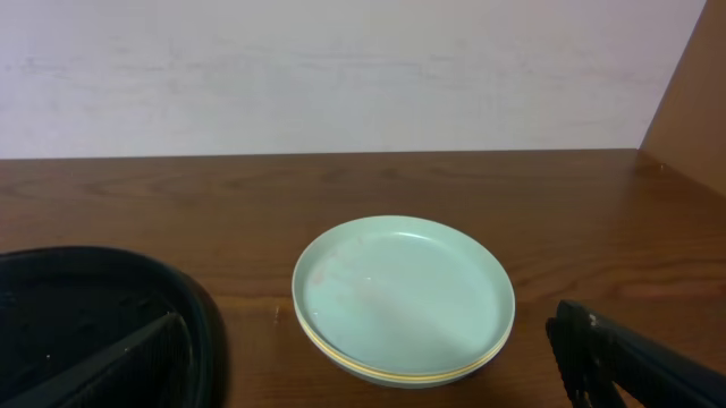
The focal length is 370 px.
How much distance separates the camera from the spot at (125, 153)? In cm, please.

58.3 centimeters

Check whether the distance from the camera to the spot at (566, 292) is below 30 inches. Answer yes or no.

yes

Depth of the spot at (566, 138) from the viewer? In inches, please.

25.3 inches

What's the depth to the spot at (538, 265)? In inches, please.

14.9 inches

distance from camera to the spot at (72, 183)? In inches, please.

20.3 inches

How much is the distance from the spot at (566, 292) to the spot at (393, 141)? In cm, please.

35.6 centimeters

